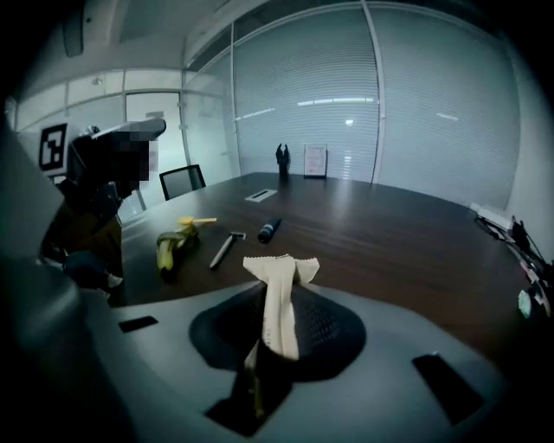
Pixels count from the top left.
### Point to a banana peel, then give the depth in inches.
<172, 247>, 10.0 inches

